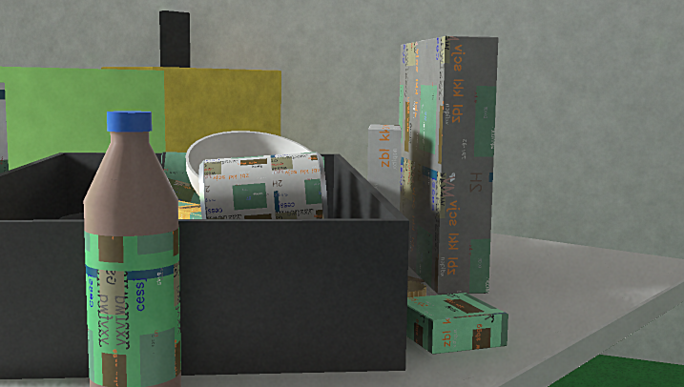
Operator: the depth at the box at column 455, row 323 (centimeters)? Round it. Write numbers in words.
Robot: seventy centimetres
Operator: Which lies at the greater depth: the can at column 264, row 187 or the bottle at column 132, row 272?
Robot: the can
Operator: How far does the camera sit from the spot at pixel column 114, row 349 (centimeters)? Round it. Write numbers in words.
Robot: fifty-seven centimetres
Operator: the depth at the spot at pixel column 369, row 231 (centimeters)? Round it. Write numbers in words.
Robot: sixty-four centimetres
